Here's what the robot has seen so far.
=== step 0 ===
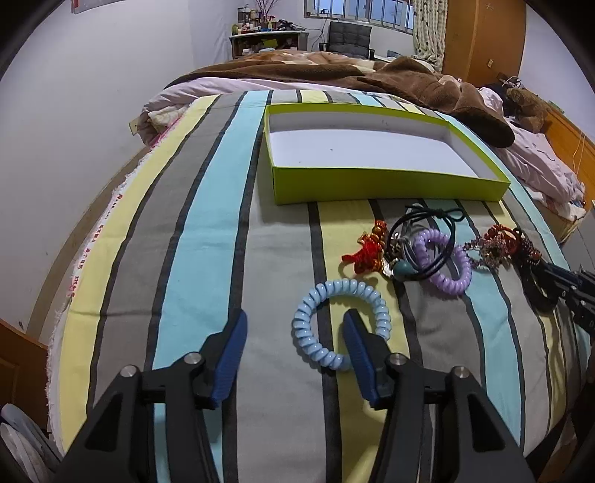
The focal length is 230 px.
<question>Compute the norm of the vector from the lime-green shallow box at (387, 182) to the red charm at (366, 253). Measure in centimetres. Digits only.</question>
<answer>7.1</answer>
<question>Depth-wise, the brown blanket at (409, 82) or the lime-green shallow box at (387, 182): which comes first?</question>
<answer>lime-green shallow box</answer>
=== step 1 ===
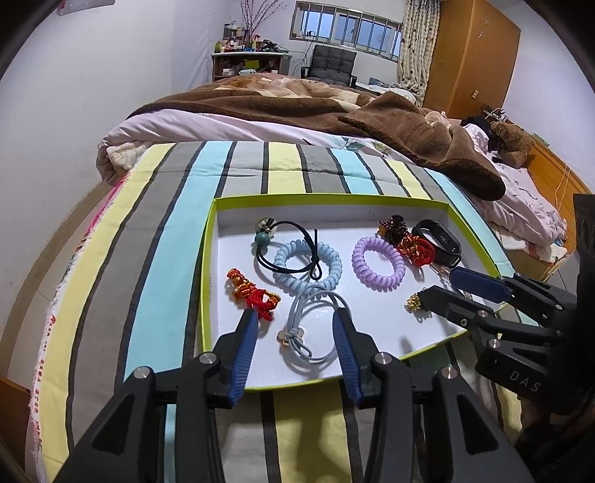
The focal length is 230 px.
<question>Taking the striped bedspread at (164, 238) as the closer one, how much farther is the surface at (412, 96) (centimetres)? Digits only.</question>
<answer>148.8</answer>
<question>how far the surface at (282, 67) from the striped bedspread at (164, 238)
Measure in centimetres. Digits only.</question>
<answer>240.0</answer>
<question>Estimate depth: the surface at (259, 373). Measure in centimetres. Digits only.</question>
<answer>13.0</answer>
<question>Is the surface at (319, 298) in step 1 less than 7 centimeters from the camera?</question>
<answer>No.</answer>
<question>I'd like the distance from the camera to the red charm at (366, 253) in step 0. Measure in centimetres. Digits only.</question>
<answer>13.1</answer>
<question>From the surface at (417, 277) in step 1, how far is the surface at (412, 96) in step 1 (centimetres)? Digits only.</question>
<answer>246.4</answer>
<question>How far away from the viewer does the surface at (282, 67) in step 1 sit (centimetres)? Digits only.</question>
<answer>170.4</answer>
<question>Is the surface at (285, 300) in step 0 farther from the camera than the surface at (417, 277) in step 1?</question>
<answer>No.</answer>
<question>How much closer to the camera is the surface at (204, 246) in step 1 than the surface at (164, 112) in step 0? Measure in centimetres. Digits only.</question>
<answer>34.1</answer>
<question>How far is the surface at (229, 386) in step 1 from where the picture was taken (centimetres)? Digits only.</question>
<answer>6.8</answer>
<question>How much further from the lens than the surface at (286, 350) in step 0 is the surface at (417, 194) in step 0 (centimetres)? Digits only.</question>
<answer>6.2</answer>
